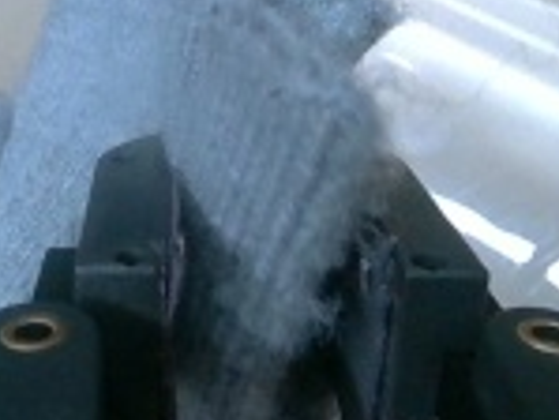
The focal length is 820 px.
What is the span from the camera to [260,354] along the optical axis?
0.093 meters

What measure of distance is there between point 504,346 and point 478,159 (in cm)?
15.3

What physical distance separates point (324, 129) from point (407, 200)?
12mm

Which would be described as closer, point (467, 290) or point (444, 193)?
point (467, 290)

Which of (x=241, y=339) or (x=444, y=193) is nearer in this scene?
(x=241, y=339)

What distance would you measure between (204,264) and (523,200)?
0.133 m

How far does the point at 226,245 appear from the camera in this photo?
0.319ft

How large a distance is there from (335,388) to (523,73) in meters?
0.156

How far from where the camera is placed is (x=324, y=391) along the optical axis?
0.312 ft

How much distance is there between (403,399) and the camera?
81 mm

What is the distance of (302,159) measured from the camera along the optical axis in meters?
0.093

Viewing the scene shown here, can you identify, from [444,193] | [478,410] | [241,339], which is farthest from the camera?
[444,193]

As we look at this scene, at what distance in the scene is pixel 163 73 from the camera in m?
0.127

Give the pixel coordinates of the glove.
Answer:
(196, 61)

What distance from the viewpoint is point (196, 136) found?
110 millimetres

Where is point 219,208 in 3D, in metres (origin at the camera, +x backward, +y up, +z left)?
(-0.100, 0.000, 0.008)

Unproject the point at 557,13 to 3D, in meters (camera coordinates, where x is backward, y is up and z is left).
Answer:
(-0.230, 0.053, -0.074)

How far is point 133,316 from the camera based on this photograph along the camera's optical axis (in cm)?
7.5
